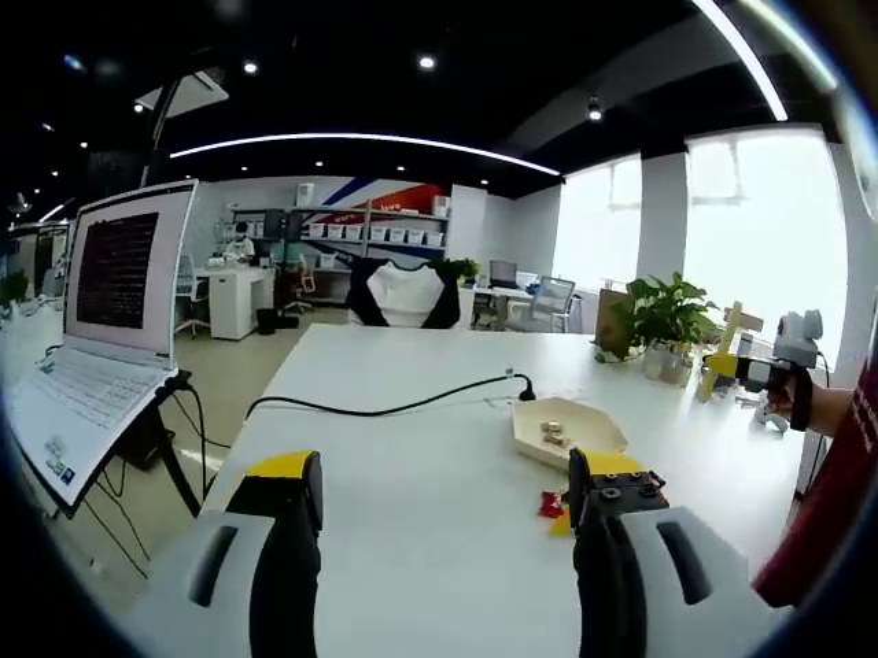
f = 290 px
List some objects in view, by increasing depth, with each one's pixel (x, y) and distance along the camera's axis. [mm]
green potted plant: [663, 320], 761 mm
black and white chair: [382, 292], 1134 mm
white office chair: [548, 311], 2751 mm
black computer monitor: [273, 221], 2952 mm
black computer monitor: [295, 220], 3214 mm
white storage bin: [397, 235], 4683 mm
white storage bin: [416, 236], 4745 mm

